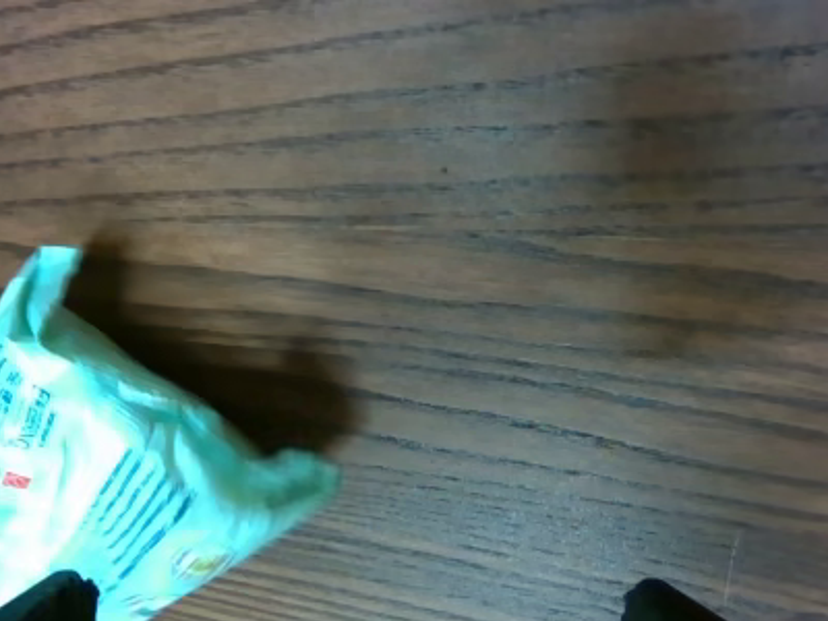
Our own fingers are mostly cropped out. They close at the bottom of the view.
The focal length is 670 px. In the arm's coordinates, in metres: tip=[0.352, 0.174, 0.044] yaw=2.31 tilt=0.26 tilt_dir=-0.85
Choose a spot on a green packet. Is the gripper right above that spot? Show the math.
Green packet: at (98, 479)
Going straight down, the gripper lands at: (440, 438)
Error right in the image: about -0.061 m
Error up in the image: about -0.001 m
Image right, in the arm's axes = (cos(yaw), sin(yaw)) = (cos(2.31), sin(2.31)) = (-0.674, 0.739)
Image up, in the arm's axes = (-sin(yaw), cos(yaw)) = (-0.739, -0.674)
Move = error right * image right + error up * image up = -0.061 * (-0.674, 0.739) + (-0.001) * (-0.739, -0.674) = (0.042, -0.044) m
New position = tip + move = (0.352, 0.174) + (0.042, -0.044) = (0.394, 0.130) m
Length of the move = sqrt(0.042^2 + (-0.044)^2) = 0.061 m
Lined up (within 0.02 m)? 0.061 >= 0.02, so no
